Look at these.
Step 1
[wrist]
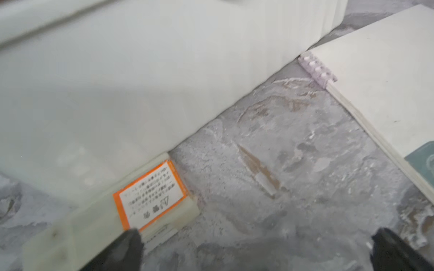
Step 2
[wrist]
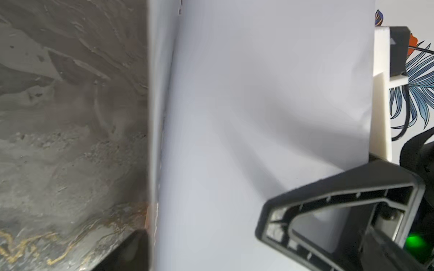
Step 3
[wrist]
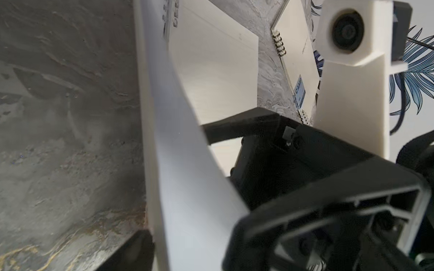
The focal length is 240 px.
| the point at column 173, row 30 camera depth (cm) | 25.4 |
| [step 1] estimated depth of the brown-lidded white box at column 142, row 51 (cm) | 12.8 |
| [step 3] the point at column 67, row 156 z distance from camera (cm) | 19.3 |
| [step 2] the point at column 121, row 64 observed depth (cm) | 19.7 |
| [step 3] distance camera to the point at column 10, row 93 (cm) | 16.7 |
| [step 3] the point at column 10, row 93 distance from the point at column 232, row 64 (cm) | 23.4 |
